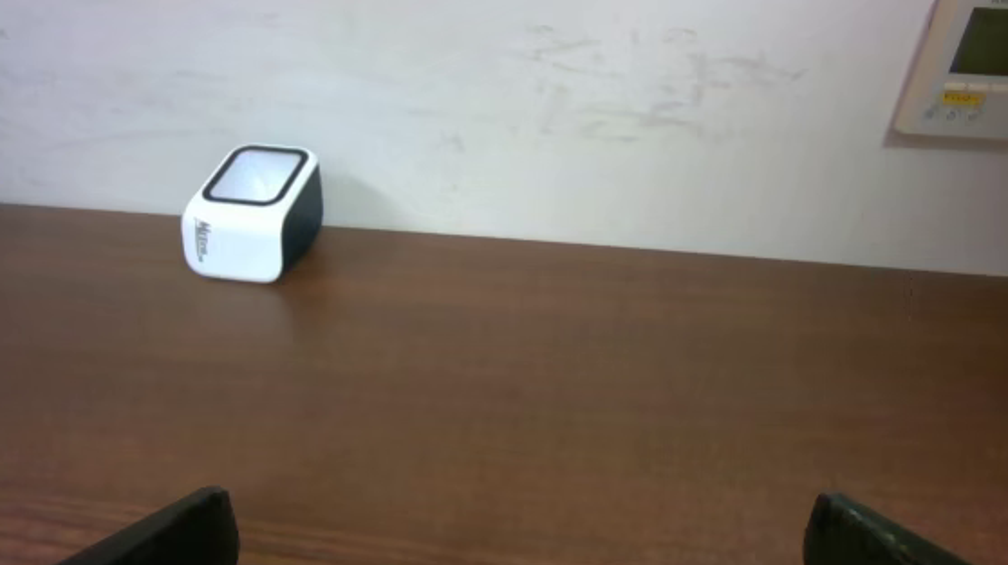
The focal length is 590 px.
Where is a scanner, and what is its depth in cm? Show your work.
Pixel: (255, 212)
Edge pixels: (183, 213), (322, 213)
Apparent span = 322 - 183 = 139 px
Physical span: about 12.0 cm
Depth = focal length * physical span / apparent span = 590 * 12.0 / 139 = 50.9 cm
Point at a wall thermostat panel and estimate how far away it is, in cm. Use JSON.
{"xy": [1005, 64], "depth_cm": 51.6}
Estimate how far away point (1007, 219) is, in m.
0.59
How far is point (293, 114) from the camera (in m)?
0.58
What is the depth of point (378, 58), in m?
0.55
